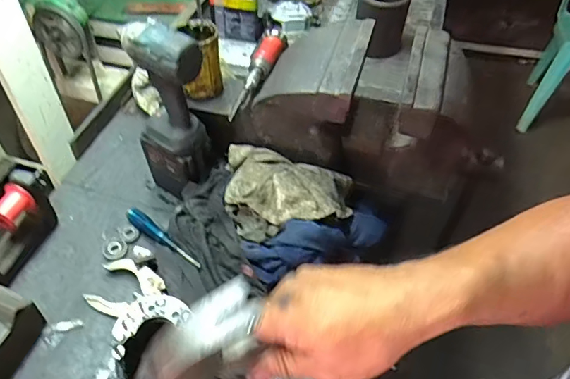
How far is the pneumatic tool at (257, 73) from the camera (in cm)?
75.9
